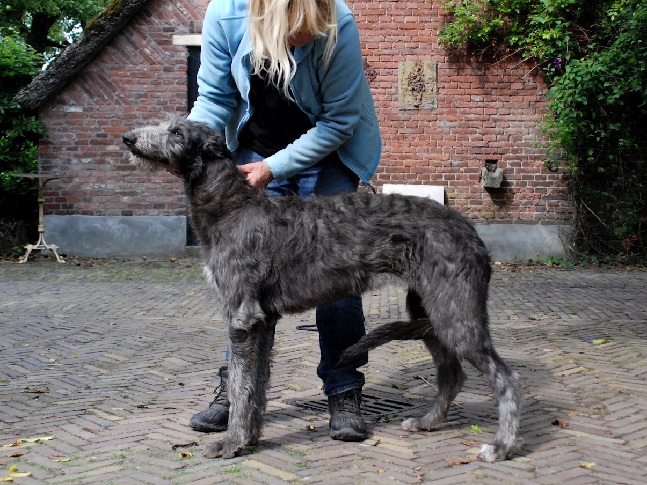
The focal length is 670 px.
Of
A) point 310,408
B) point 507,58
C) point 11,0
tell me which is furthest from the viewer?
point 11,0

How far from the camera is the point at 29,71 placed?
11.6 m

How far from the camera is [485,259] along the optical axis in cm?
330

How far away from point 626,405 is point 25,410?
12.2 feet

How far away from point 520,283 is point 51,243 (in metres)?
7.65

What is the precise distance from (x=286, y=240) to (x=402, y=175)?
8.19m

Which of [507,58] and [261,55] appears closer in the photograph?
[261,55]

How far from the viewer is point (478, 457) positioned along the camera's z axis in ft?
10.7

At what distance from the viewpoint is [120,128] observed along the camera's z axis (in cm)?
1139

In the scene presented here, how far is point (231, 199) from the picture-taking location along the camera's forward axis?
340 cm

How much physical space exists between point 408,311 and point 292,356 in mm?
2019

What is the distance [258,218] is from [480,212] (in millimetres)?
8497

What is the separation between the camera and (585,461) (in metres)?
3.24

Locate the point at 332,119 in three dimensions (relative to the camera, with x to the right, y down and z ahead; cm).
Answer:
(5, -66, 362)

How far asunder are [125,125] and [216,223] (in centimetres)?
863

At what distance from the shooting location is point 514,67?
36.5 feet

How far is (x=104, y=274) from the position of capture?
10.0 m

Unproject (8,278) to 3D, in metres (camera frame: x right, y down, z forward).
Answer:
(-4.41, 0.51, 9.62)

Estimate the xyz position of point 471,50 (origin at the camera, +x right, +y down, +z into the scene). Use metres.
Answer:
(2.47, -3.19, 11.16)

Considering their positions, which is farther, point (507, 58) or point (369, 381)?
point (507, 58)

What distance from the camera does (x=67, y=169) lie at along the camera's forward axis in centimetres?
1149

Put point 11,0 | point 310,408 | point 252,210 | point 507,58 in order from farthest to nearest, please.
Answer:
point 11,0 > point 507,58 > point 310,408 > point 252,210

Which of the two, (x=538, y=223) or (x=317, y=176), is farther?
(x=538, y=223)
